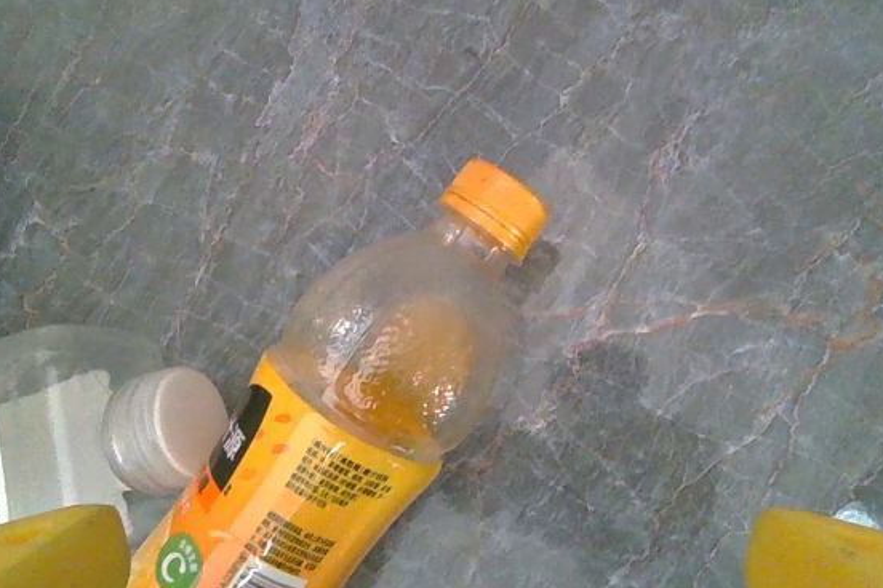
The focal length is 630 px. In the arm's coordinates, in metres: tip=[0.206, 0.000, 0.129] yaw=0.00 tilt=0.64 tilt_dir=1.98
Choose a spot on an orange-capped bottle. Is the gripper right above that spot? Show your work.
Orange-capped bottle: at (381, 403)
Spot straight below the gripper: (538, 449)
Error right in the image ≈ -0.033 m
Error up in the image ≈ 0.017 m
Image right, in the arm's axes = (cos(yaw), sin(yaw)) = (cos(0.00), sin(0.00)) = (1.000, 0.000)
Image up, in the arm's axes = (-sin(yaw), cos(yaw)) = (0.000, 1.000)
Move = error right · image right + error up · image up = -0.033 · (1.000, 0.000) + 0.017 · (0.000, 1.000) = (-0.033, 0.017) m
Goal = tip + move = (0.206, 0.000) + (-0.033, 0.017) = (0.173, 0.017) m
Distance to move = √((-0.033)² + 0.017²) = 0.037 m
Lined up (within 0.02 m)? 0.037 ≥ 0.02, so no
